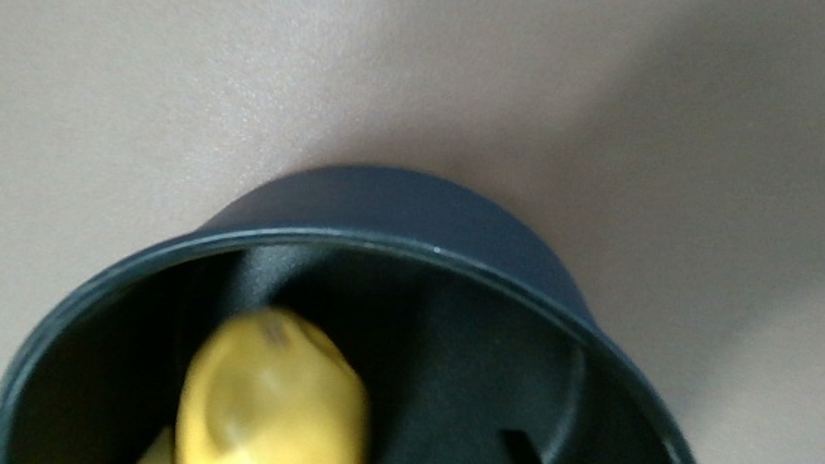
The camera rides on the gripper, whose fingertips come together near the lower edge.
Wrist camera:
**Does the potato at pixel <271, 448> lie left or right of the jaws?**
Left

